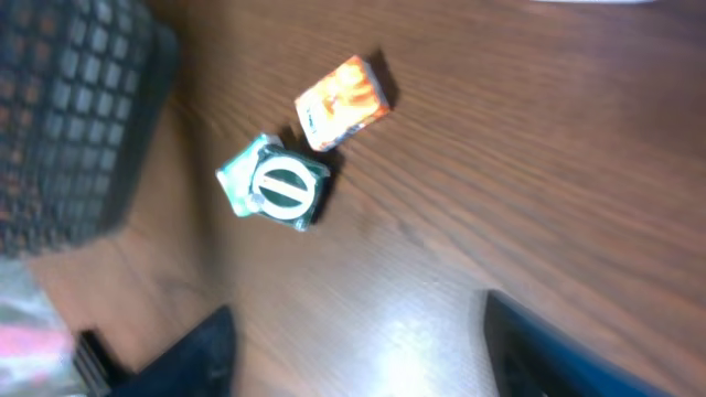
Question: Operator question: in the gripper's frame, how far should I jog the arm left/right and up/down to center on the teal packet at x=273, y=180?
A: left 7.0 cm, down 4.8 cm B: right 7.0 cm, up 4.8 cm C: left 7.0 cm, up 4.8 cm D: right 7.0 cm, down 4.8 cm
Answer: A

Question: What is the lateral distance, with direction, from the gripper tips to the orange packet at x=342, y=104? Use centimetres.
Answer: Left 0.8 cm.

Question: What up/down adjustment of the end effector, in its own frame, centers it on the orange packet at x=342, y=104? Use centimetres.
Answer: Up 1.7 cm.

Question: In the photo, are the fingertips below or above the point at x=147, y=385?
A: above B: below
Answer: A

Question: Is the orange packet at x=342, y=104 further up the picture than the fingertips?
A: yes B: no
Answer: A

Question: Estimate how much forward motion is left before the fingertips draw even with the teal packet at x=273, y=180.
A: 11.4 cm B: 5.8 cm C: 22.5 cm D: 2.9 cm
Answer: C

